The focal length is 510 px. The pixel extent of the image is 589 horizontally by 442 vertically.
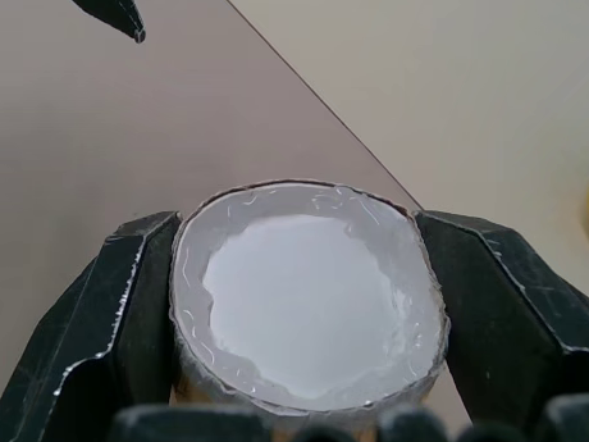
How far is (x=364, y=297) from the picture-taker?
0.090 m

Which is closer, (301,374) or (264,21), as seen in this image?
(301,374)

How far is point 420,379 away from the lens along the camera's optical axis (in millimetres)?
77

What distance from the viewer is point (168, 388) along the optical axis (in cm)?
8.1

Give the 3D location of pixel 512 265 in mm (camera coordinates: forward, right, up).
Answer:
(72, 30, -6)

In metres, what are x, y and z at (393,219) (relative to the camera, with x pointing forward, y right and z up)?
(0.098, 0.019, 0.000)

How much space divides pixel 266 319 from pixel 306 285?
11 millimetres

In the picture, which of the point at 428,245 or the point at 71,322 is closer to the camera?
the point at 71,322

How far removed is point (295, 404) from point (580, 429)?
35 millimetres

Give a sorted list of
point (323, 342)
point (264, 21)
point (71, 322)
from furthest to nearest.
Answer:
point (264, 21)
point (323, 342)
point (71, 322)

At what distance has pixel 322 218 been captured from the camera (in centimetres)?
10.2

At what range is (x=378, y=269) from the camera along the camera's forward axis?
95 mm

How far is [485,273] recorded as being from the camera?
7.6 cm

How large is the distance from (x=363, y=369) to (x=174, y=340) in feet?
0.097

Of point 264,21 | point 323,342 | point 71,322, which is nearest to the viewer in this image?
point 71,322

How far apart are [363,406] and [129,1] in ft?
0.431

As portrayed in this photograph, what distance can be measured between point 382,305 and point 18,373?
57 mm

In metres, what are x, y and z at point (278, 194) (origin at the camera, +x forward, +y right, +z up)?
(0.101, -0.003, 0.005)

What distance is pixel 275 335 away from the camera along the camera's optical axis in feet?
0.274

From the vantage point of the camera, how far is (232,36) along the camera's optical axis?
1.538 ft

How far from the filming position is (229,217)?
9.7 centimetres
